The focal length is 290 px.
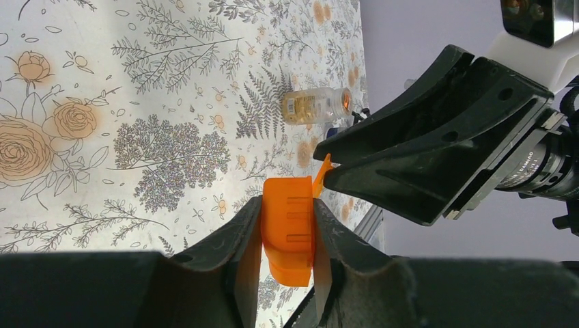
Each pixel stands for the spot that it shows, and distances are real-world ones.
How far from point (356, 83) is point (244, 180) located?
1.485ft

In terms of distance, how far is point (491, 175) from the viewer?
177 millimetres

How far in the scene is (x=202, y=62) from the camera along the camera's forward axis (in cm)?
31.0

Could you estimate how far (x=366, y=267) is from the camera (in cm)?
6.8

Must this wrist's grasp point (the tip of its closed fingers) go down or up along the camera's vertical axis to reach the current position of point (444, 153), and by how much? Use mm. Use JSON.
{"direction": "up", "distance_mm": 27}

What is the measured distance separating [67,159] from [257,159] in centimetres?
21.5

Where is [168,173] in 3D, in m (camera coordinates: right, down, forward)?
(-0.116, 0.006, 0.278)

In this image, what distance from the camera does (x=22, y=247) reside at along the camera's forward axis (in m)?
0.188

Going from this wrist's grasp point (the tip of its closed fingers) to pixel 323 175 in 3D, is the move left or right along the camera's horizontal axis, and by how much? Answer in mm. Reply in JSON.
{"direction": "right", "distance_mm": 23}

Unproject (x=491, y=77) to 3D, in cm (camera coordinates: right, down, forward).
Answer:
(12.2, -5.4, 17.7)

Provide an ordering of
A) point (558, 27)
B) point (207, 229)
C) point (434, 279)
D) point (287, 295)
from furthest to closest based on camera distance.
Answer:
point (287, 295) → point (207, 229) → point (558, 27) → point (434, 279)

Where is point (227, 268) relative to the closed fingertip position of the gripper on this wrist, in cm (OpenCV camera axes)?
(-1.2, 0.3, -8.6)

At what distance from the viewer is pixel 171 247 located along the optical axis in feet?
0.921

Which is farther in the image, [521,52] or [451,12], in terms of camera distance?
[451,12]

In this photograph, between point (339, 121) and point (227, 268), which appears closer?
point (227, 268)

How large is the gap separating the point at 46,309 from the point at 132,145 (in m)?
0.245

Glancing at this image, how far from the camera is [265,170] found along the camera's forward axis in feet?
1.327

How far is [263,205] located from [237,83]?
0.853 feet

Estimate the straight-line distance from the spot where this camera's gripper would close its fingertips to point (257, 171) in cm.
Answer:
24.6

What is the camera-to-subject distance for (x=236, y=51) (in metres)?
0.354

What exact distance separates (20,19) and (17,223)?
130 mm

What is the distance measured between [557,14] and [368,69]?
0.665 meters

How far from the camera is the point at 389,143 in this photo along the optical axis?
0.717 ft

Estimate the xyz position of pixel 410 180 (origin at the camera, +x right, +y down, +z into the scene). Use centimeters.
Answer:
(7.7, 0.9, 18.8)

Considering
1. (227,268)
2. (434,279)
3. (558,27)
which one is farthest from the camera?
(558,27)

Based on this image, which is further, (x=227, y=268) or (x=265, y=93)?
(x=265, y=93)

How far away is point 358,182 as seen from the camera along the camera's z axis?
190 mm
